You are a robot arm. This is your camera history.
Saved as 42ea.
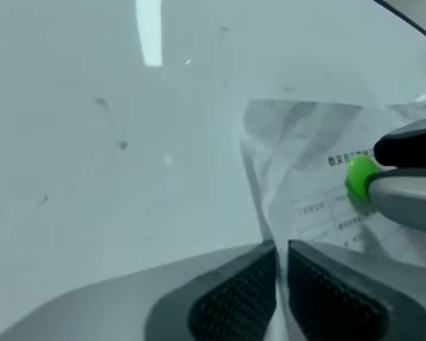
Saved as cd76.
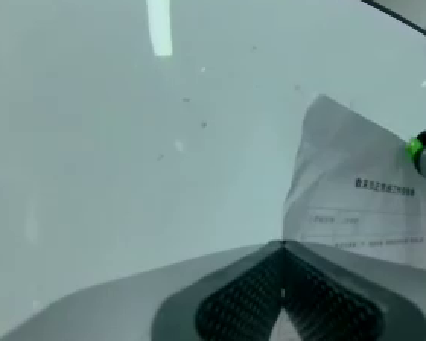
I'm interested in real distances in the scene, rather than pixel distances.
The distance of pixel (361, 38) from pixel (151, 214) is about 13 inches.
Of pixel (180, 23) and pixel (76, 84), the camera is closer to pixel (76, 84).
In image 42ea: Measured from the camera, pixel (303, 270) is 4 inches away.
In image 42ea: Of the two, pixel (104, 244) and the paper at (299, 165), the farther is the paper at (299, 165).
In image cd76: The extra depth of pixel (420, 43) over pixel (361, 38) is 2 inches.
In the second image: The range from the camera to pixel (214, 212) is 7 inches.
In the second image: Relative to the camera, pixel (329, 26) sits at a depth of 9 inches.
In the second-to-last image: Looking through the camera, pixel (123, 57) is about 5 inches away.
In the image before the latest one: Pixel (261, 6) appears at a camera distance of 6 inches.
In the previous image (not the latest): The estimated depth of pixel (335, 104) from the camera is 6 inches.
